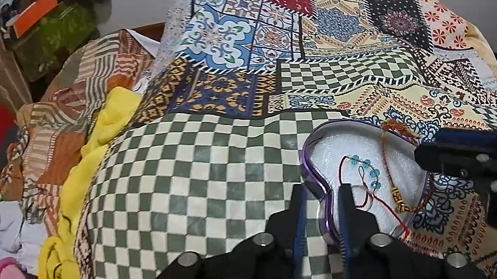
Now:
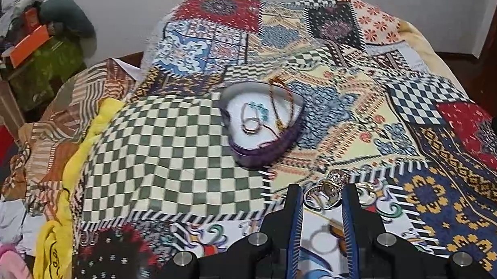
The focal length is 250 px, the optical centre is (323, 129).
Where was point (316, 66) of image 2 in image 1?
[409, 84]
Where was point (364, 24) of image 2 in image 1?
[431, 21]
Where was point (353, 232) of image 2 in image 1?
on the gripper
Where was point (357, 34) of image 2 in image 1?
[426, 34]
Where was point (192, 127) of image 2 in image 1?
[255, 185]
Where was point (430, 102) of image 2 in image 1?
out of view
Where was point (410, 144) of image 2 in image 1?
out of view
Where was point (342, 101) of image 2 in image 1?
hidden
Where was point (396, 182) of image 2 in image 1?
out of view
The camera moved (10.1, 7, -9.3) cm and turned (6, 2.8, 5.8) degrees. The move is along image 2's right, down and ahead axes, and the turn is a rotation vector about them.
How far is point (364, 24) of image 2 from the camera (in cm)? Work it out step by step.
In image 1: (431, 21)
Lens distortion: too large to triangulate
Depth by eye ≈ 68.1 cm
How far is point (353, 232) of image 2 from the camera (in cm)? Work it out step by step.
In image 1: it moves with the camera, so can't triangulate
Depth by eye ≈ 8.5 cm
